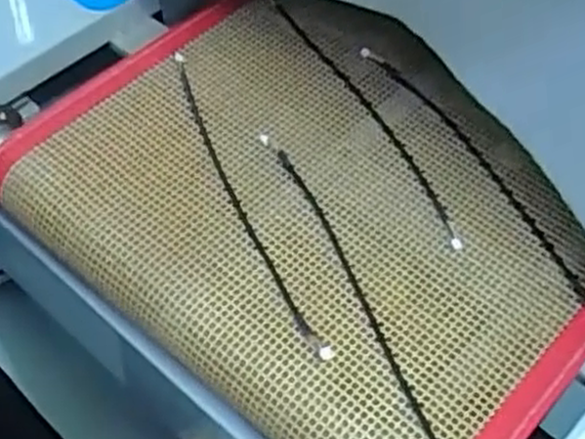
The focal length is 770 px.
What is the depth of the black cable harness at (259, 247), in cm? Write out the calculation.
Edge pixels: (174, 57), (329, 361)
Physical span ≈ 23.1 cm
Span in the image = √((329 - 174)² + (361 - 57)²) = 341 px
Depth = focal length · physical span / span in the image = 770 · 23.1 / 341 = 52.2 cm
